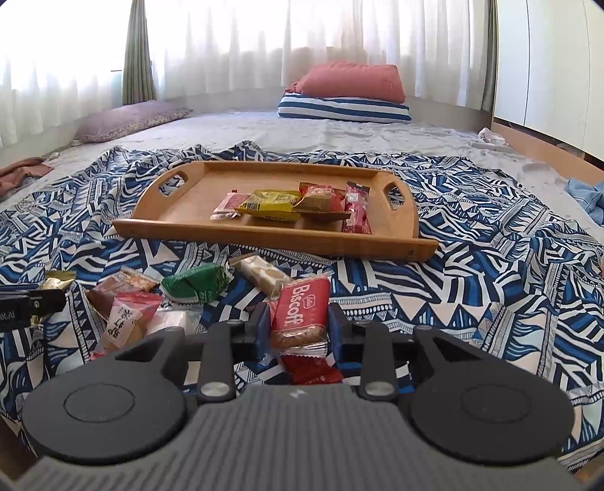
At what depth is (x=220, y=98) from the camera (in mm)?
1606

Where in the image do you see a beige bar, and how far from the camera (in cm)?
[264,276], 23.8 cm

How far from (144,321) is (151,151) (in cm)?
73.1

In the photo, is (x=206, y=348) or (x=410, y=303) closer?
(x=206, y=348)

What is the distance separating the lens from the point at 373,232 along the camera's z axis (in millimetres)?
324

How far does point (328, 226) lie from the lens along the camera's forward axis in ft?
1.077

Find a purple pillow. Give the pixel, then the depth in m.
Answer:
(128, 119), 1.211 m

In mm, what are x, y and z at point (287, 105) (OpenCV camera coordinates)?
(-56, -661, 1258)

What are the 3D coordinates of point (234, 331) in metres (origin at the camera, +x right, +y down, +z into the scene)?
(-0.023, 0.031, 0.092)

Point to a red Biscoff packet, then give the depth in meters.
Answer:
(300, 310), 0.135 meters

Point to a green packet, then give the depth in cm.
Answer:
[196, 281], 22.0 cm

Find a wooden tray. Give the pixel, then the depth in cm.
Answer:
(181, 227), 29.1 cm

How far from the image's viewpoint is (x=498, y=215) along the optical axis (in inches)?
14.84

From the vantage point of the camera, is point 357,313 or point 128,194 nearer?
point 357,313

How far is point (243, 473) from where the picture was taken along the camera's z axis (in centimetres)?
3.4

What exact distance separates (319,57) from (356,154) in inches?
46.98

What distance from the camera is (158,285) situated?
0.241 metres

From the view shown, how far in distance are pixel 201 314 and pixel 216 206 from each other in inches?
8.19

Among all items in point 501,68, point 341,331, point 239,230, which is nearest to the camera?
point 341,331

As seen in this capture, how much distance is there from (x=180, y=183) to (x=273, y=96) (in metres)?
1.379

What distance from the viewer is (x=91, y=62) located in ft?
3.489

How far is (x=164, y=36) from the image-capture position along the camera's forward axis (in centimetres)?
135.7
